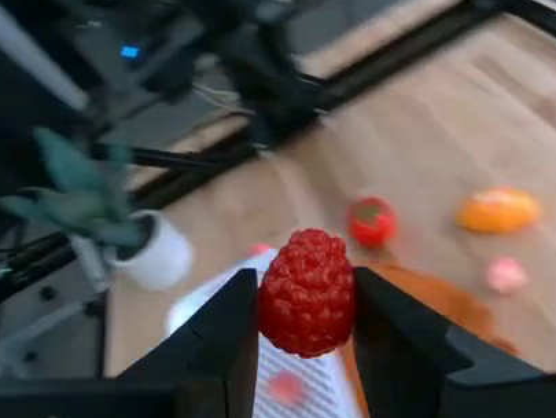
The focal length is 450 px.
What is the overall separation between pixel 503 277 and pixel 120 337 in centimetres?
48.5

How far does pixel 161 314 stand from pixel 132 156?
0.238 metres

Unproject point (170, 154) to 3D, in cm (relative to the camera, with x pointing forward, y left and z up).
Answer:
(69.7, 16.9, 8.5)

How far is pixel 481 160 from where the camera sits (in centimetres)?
52.4

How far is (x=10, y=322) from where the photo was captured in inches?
80.45

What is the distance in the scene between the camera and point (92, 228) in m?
0.539

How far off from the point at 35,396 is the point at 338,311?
0.068m

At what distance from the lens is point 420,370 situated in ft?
0.214

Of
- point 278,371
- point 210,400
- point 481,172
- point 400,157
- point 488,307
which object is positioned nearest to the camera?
point 210,400

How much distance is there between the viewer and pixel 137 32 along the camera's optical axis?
3.615ft

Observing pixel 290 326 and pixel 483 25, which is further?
pixel 483 25

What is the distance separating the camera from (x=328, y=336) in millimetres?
94

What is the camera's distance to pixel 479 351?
0.065 meters

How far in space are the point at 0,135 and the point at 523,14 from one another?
75.1 cm

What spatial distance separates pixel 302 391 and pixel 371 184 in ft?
0.883

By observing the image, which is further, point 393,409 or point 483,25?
point 483,25

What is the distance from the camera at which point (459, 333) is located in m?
0.071

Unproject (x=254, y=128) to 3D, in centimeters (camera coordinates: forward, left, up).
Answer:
(71.6, 3.8, 12.9)

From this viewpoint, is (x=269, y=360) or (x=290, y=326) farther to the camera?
(x=269, y=360)

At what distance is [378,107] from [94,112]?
3.271 metres

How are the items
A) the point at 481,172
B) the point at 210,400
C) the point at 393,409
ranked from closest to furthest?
the point at 210,400
the point at 393,409
the point at 481,172

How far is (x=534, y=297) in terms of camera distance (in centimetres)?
40.7

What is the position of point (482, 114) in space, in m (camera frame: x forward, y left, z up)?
(0.565, -0.257, 0.118)
